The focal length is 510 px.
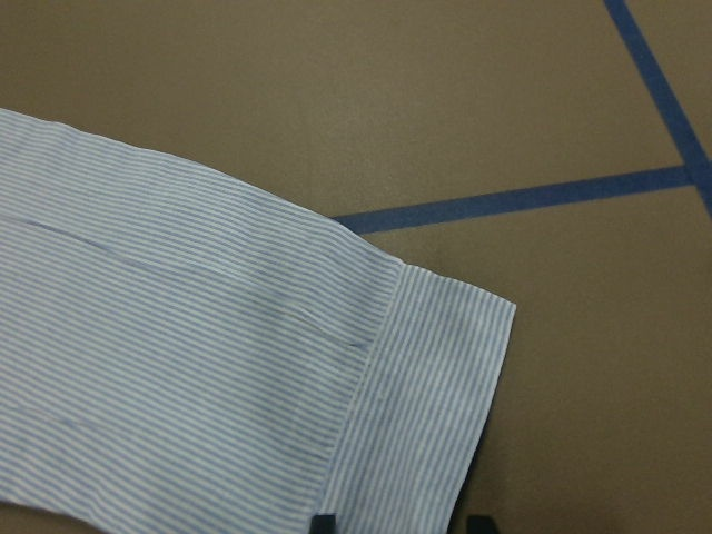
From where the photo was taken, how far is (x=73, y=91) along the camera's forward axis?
26.0 cm

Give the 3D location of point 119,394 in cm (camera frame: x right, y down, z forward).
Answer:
(-8.7, 4.7, 18.8)

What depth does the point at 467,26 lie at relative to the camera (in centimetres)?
25.5

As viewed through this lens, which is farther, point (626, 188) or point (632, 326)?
point (626, 188)

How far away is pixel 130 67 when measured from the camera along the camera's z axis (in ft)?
0.866

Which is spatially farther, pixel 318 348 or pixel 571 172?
pixel 571 172

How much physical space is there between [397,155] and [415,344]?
86 millimetres

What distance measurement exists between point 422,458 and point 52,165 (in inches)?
8.22

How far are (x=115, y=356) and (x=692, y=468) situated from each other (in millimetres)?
203

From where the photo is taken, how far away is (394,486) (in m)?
0.165

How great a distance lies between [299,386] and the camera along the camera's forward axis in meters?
0.183

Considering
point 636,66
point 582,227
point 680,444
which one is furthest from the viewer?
point 636,66

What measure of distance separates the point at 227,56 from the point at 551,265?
0.614ft

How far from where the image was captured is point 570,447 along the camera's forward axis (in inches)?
6.59

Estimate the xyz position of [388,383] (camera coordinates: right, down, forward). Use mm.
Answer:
(11, 41, 180)

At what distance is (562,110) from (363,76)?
9.3cm

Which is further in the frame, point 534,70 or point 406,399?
point 534,70

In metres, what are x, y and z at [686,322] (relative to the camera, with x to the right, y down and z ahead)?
(0.117, 0.020, 0.182)

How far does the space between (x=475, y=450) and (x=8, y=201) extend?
0.225 metres

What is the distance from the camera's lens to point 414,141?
227 mm

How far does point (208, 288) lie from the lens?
20.4 centimetres

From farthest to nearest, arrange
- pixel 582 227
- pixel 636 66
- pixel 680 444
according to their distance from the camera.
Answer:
pixel 636 66 → pixel 582 227 → pixel 680 444

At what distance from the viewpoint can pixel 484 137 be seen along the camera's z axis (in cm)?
22.5
